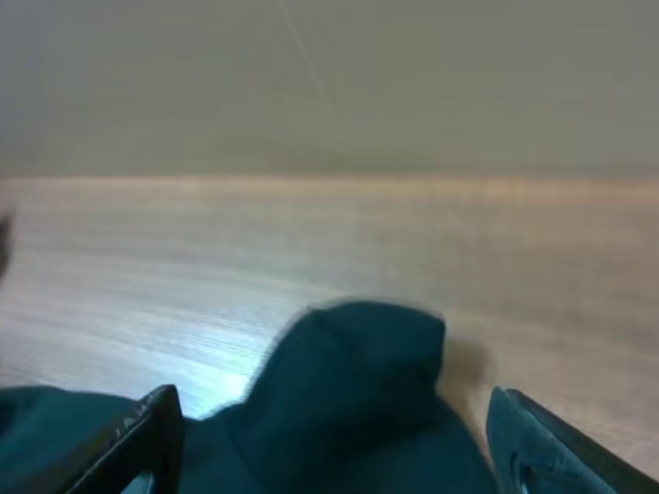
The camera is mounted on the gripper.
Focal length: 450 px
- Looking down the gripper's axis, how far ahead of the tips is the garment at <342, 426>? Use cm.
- 7.4 cm.
